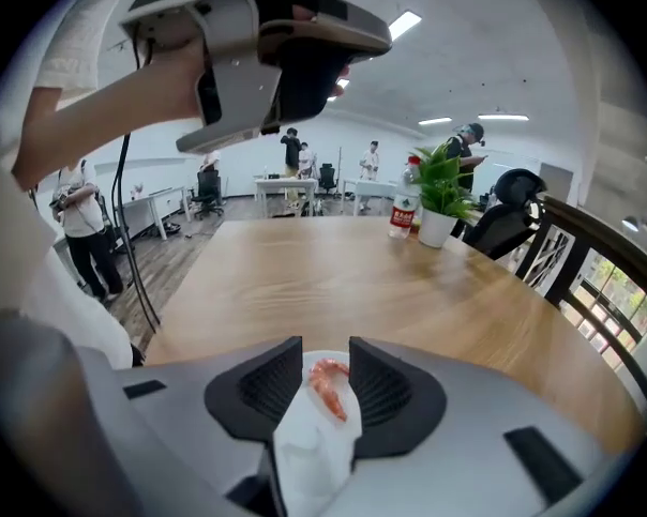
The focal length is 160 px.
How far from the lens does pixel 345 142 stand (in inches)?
196.23

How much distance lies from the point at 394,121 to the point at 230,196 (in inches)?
246.59

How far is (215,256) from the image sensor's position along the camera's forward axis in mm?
327

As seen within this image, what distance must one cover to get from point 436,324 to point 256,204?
15.785ft

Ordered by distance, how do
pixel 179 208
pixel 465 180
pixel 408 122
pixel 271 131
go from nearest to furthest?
1. pixel 271 131
2. pixel 465 180
3. pixel 179 208
4. pixel 408 122

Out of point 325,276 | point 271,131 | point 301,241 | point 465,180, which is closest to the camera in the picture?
point 271,131

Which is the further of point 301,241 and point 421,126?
point 421,126

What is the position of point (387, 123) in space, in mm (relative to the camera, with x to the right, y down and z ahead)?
(2202, -4651, 4441)

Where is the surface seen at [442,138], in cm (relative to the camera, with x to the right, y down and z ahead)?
(415.7, -417.4, 412.5)

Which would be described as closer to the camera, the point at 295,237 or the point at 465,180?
the point at 295,237

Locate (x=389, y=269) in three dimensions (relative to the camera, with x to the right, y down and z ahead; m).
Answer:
(0.138, 0.022, 0.327)

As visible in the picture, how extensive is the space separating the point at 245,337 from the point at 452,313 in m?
0.315

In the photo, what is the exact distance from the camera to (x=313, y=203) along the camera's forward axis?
2433mm

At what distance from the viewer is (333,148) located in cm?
503.3

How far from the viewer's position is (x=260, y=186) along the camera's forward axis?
2.291m

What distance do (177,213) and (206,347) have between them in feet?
18.134

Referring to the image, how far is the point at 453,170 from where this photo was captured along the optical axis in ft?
1.112

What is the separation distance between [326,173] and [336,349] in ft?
18.895

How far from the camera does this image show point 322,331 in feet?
0.640

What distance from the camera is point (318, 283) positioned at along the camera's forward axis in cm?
27.8

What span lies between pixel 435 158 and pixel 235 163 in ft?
19.638

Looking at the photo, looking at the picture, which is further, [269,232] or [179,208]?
[179,208]

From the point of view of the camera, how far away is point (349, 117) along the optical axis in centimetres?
455.3
